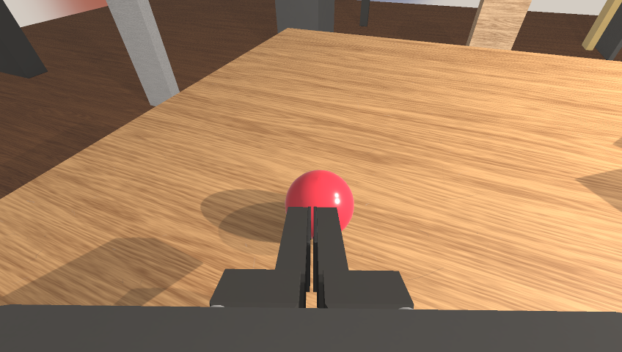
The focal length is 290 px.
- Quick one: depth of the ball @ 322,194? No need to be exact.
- I'd say 15 cm.
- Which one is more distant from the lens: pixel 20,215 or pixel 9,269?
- I'd go with pixel 20,215.
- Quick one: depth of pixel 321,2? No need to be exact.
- Around 211 cm.
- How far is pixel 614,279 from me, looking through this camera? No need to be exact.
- Estimated at 15 cm.
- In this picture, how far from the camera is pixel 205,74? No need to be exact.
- 220 cm or so.
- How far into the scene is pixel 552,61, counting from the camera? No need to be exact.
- Maybe 37 cm.
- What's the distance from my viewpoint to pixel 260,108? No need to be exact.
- 29 cm, roughly.
